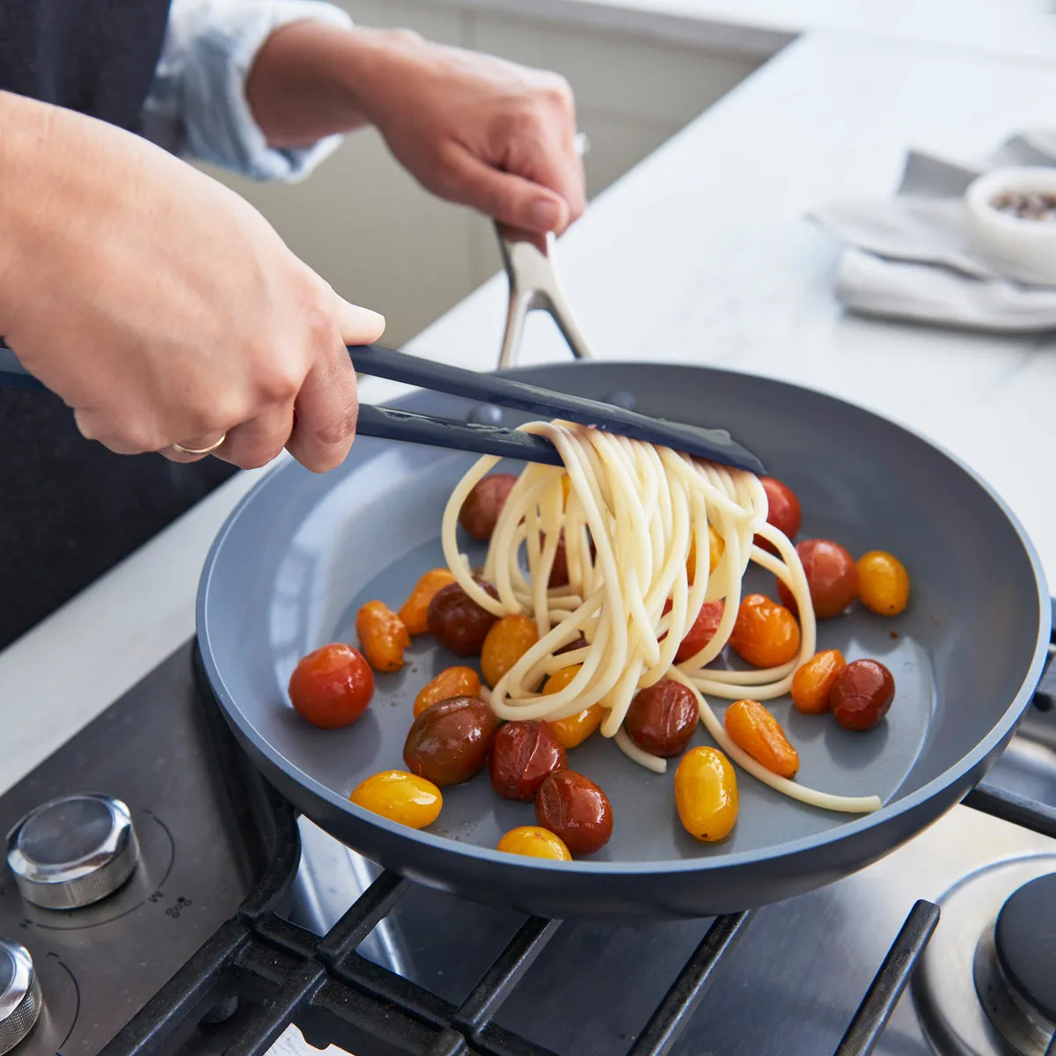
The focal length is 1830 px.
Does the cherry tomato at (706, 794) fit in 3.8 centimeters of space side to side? Yes
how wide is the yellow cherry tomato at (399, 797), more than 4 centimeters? No
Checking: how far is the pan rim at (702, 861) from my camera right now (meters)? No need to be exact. 0.57 meters
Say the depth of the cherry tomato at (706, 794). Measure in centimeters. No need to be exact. 64 centimeters
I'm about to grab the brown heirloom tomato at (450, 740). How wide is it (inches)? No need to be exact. 1 inch
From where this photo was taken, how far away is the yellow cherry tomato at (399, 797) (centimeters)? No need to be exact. 64 centimeters
